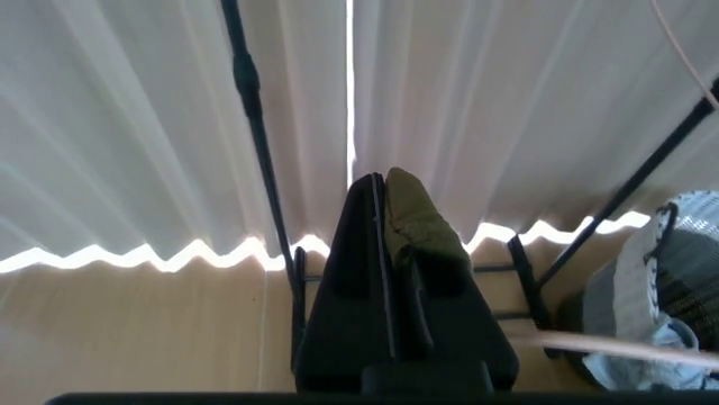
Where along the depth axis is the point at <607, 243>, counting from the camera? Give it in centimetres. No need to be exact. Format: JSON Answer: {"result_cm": 127}
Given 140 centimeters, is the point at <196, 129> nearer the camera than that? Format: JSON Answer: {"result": true}
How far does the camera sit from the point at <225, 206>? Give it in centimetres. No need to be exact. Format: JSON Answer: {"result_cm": 105}
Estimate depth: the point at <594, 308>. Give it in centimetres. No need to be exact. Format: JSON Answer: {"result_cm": 90}
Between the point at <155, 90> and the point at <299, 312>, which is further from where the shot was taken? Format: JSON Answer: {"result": "point at <299, 312>"}
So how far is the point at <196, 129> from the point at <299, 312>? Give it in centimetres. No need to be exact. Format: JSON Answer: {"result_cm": 59}
